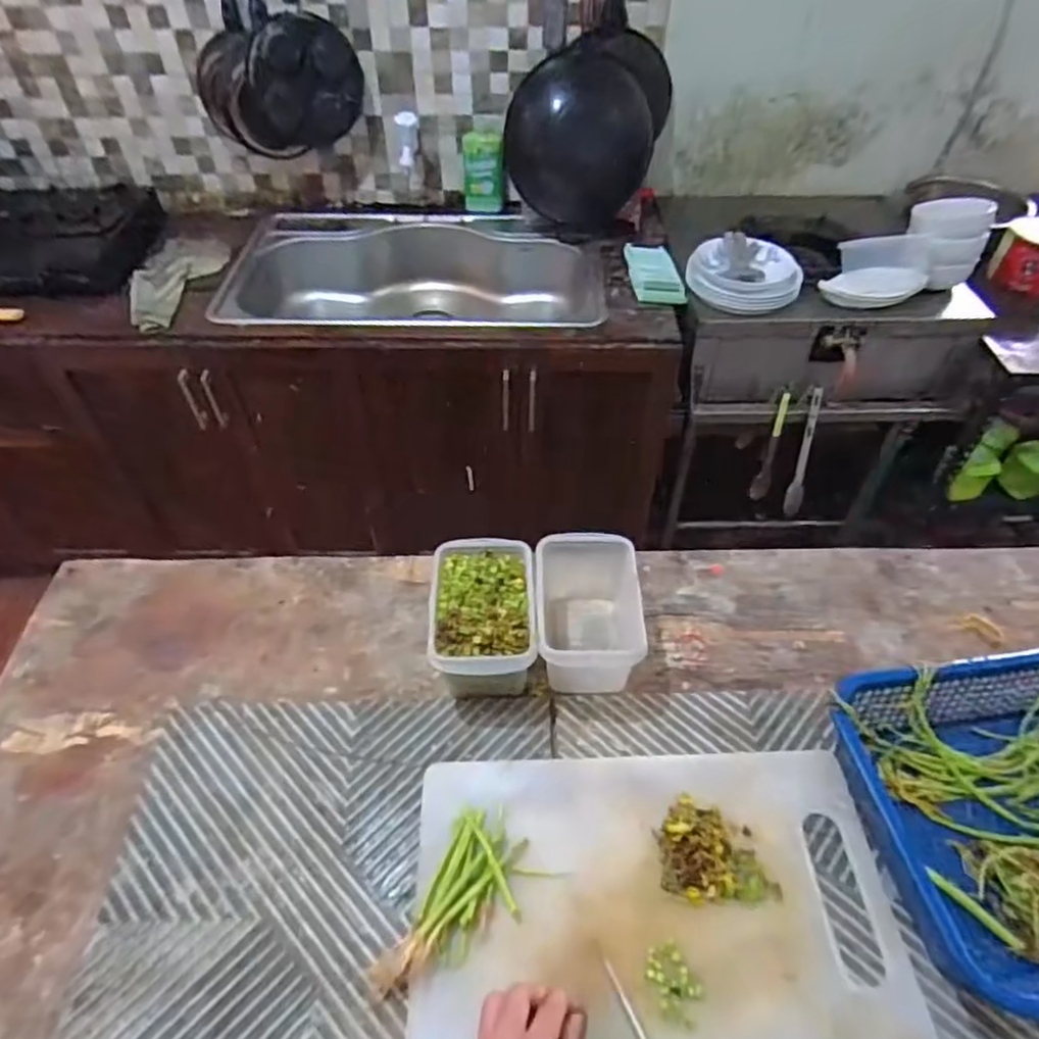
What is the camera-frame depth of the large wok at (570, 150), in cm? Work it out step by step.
Opposite edges: (578, 47), (578, 232)
True span across the view ~ 41.2 cm
Apparent span = 232 - 47 = 185 px
Focal length ~ 680 px
Depth = focal length * true span / apparent span = 680 * 41.2 / 185 = 151.4 cm
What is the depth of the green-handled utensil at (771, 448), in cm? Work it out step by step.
Opposite edges: (790, 395), (754, 501)
True span across the view ~ 24.3 cm
Apparent span = sqrt((790 - 754)**2 + (501 - 395)**2) = 112 px
Depth = focal length * true span / apparent span = 680 * 24.3 / 112 = 147.5 cm
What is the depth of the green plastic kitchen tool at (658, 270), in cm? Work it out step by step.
Opposite edges: (624, 245), (686, 303)
True span across the view ~ 18.3 cm
Apparent span = sqrt((686 - 624)**2 + (303 - 245)**2) = 85 px
Depth = focal length * true span / apparent span = 680 * 18.3 / 85 = 146.4 cm
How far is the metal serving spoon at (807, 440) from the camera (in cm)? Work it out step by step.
Opposite edges: (816, 387), (789, 518)
True span across the view ~ 28.3 cm
Apparent span = sqrt((816 - 789)**2 + (518 - 387)**2) = 134 px
Depth = focal length * true span / apparent span = 680 * 28.3 / 134 = 143.6 cm
